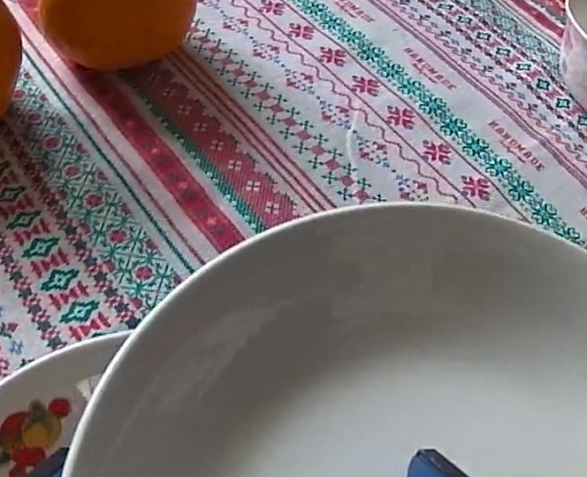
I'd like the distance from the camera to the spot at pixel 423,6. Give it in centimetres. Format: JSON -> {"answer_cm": 42.6}
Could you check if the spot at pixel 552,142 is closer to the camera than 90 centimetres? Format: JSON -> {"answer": true}
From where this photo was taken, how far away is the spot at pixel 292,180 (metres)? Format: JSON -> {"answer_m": 0.308}
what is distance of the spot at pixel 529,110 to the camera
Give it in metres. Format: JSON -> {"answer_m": 0.377}
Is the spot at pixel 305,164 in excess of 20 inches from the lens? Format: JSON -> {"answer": false}
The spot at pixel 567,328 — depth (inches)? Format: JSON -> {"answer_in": 6.7}
